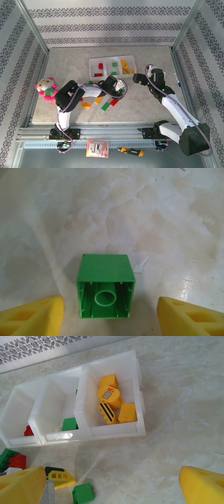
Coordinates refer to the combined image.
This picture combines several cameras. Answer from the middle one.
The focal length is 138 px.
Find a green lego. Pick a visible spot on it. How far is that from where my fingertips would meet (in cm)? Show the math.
Where the fingertips would meet: at (110, 303), depth: about 9.4 cm
Green lego: at (105, 285), depth: about 8.0 cm
Ahead = object depth - fingertip depth = 8.0 - 9.4 = -1.4 cm
Right of the fingertips: about -0.3 cm
Down from the fingertips: about -1.6 cm
Distance = sqrt(ahead^2 + right^2 + down^2) = sqrt((-1.4)^2 + (-0.3)^2 + (-1.6)^2) = 2.1 cm
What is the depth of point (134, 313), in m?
0.098
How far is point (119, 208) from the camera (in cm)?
12.2
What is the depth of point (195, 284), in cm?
10.7
